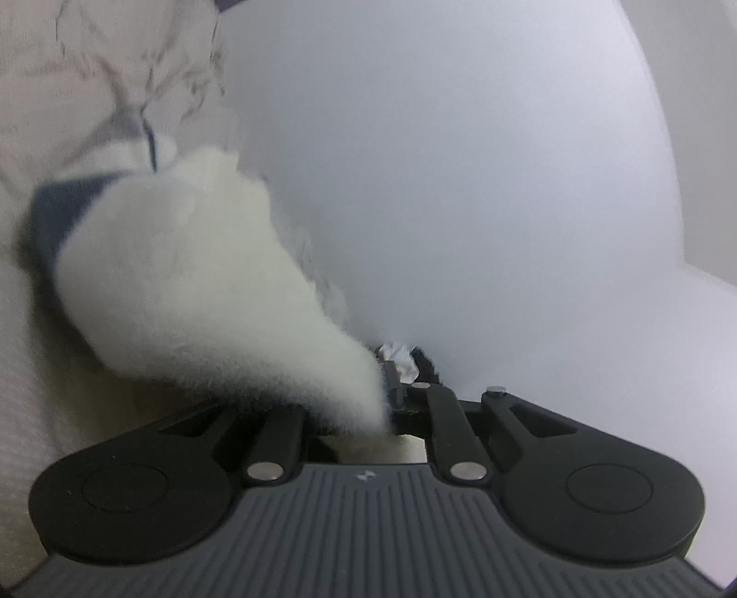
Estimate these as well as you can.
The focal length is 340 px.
What's the distance between the spot at (656, 324) and the spot at (668, 307)? (in feet)
Answer: 0.4
I want to know how far the spot at (668, 307) is from the camera. (in feet)
Answer: 4.7
Say the depth of the spot at (357, 247). (in feet)
Answer: 4.6
Find which of the spot at (556, 242) and the spot at (525, 447) lies farther from the camera.
Answer: spot at (556, 242)
How far off is the spot at (500, 252) from the spot at (368, 51)? (in feet)
Answer: 3.3
